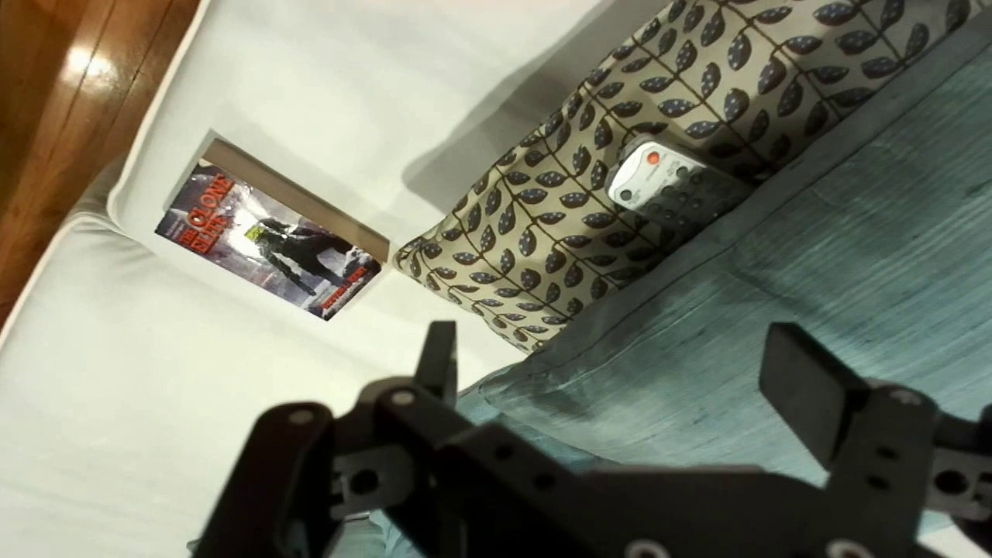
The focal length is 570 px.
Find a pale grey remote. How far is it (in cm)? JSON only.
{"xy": [674, 186], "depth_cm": 34.9}
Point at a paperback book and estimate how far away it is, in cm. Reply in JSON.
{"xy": [271, 240], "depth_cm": 51.5}
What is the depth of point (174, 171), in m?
0.494
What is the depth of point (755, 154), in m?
0.355
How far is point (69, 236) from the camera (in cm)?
55.1
